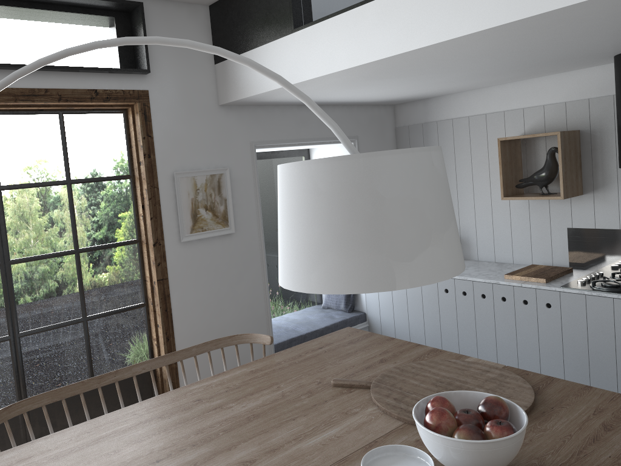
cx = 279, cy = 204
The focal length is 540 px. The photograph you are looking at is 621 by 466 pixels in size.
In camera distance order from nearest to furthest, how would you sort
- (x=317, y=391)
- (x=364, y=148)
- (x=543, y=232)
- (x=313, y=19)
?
(x=317, y=391)
(x=313, y=19)
(x=543, y=232)
(x=364, y=148)

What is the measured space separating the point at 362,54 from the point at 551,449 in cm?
189

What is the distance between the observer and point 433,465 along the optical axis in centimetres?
153

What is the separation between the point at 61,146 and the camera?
328 centimetres

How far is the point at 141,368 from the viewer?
2.55 m

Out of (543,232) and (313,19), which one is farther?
(543,232)

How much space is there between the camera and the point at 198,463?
1722mm

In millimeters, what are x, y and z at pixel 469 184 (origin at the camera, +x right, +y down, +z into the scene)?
(1574, -166, 4437)

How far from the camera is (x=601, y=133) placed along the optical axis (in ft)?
11.9

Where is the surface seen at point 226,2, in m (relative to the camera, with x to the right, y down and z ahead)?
(-0.36, -1.35, 3.58)

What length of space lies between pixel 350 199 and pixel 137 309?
110 inches

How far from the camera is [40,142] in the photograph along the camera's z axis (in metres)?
3.21

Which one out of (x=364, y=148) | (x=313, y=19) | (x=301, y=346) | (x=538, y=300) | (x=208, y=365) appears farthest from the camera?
(x=364, y=148)

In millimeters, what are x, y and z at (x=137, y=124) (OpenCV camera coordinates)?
(-923, -519, 3471)

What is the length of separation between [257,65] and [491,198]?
11.5 feet

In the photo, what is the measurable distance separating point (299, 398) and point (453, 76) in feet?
7.64

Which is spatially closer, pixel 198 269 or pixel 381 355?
pixel 381 355

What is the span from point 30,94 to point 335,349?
2.19 meters

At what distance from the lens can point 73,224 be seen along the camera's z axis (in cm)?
332

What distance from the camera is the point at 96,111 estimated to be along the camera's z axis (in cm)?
341

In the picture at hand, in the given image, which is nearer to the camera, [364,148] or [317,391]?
[317,391]

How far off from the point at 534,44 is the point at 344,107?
82.0 inches

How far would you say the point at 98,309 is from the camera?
3.42 m
